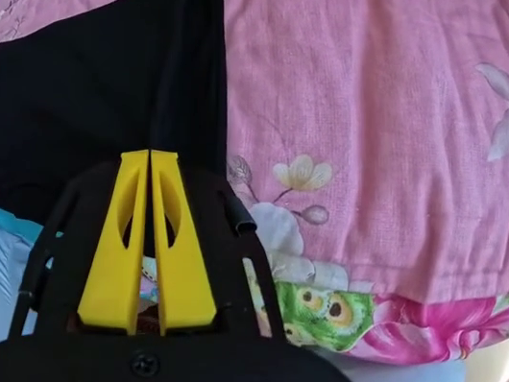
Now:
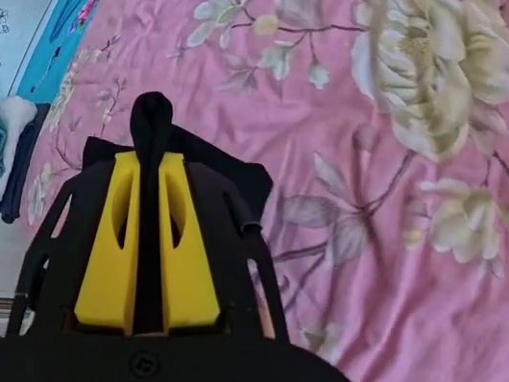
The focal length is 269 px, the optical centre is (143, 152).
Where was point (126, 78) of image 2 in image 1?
[24, 14]
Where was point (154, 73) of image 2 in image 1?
[45, 3]
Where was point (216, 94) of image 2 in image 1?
out of view
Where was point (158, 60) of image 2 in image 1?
out of view
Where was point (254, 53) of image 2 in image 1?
out of view
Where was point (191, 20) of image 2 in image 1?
out of view
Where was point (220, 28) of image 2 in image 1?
out of view
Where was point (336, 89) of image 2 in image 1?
out of view
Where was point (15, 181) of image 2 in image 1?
out of view
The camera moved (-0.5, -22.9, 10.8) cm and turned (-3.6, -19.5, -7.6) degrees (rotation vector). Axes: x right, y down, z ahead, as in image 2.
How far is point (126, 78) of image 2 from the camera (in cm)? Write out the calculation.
Match in image 1: (24, 14)
Lens distortion: too large to triangulate
Estimated depth ≈ 43.2 cm
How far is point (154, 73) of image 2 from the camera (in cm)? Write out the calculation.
Match in image 1: (45, 3)
Lens distortion: too large to triangulate
Estimated depth ≈ 38.4 cm
